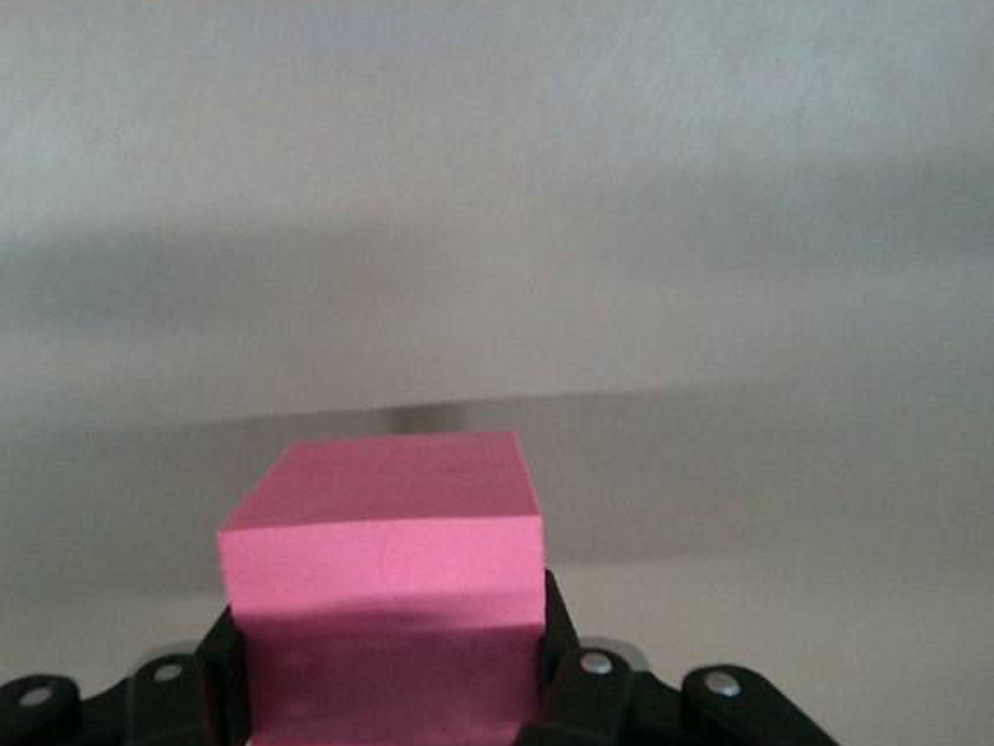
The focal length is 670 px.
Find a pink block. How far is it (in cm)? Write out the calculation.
Position in the image: (382, 560)
Edge pixels: (232, 608), (543, 595)
Size in the image = √((543 - 232)² + (608 - 595)²) = 311 px
True size ≈ 5.6 cm
Distance from the camera = focal length × true size / size in the image = 670 × 5.6 / 311 = 12.1 cm
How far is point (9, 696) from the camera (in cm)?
10.2
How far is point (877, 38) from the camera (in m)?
0.187
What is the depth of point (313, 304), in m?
0.205
